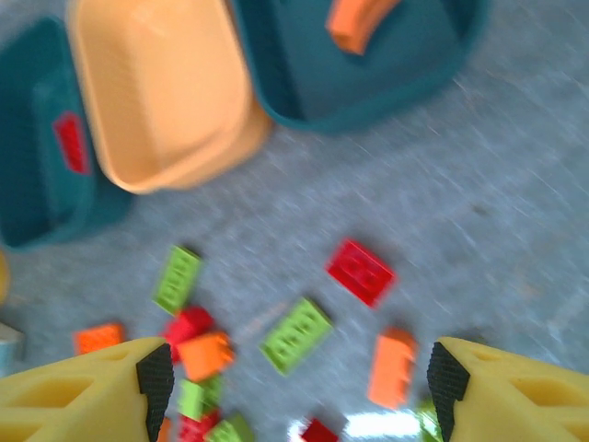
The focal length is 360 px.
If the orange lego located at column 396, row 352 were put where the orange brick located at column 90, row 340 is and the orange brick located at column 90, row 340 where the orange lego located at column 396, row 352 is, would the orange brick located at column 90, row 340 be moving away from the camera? No
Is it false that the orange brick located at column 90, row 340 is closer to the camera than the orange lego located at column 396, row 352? Yes
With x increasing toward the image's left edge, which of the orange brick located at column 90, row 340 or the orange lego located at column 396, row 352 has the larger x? The orange brick
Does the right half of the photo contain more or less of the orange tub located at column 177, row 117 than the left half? Less
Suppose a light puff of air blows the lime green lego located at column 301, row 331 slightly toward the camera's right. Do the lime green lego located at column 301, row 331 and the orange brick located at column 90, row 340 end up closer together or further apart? Further apart
